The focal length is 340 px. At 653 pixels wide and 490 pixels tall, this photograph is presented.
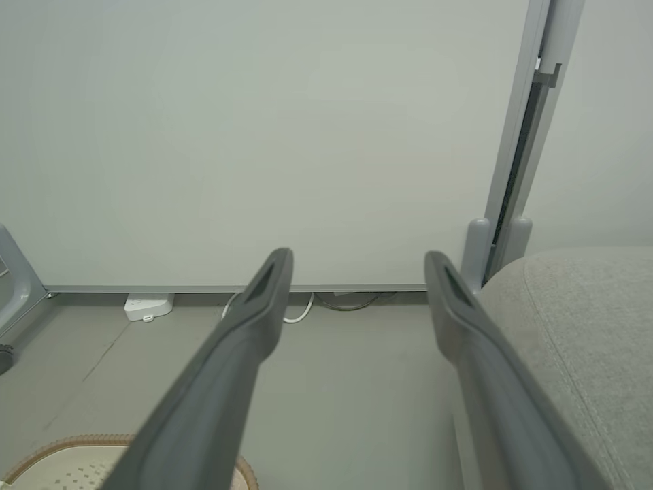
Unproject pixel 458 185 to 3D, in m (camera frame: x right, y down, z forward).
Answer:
(0.228, -0.104, 0.559)

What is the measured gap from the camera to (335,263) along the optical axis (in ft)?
2.22

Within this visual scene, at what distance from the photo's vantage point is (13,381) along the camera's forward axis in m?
0.66

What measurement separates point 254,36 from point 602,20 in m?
0.48

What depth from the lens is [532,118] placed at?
1.596ft

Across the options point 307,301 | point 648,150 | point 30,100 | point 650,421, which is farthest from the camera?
point 307,301

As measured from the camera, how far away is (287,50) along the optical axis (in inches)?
18.47

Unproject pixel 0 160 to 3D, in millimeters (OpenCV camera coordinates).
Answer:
(-568, -147, 609)

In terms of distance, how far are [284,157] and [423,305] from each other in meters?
0.45

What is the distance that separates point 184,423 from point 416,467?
53.6cm

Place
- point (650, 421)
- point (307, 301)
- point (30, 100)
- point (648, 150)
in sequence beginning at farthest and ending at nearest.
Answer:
point (307, 301)
point (30, 100)
point (648, 150)
point (650, 421)

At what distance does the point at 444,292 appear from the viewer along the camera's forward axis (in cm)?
8.4

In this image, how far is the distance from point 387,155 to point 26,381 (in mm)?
790

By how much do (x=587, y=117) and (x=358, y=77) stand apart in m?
0.36

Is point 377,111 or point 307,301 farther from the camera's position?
point 307,301

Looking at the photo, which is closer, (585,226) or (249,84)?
(249,84)

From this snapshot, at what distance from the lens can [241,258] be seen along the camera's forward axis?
0.69 metres

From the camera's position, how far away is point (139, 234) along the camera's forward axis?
2.212ft

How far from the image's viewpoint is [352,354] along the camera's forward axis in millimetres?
658

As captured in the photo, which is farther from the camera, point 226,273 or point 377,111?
point 226,273

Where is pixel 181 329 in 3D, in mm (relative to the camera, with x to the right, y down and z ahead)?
(-308, 181, 745)

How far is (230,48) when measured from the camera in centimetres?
47.6

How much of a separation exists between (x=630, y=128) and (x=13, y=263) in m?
1.18
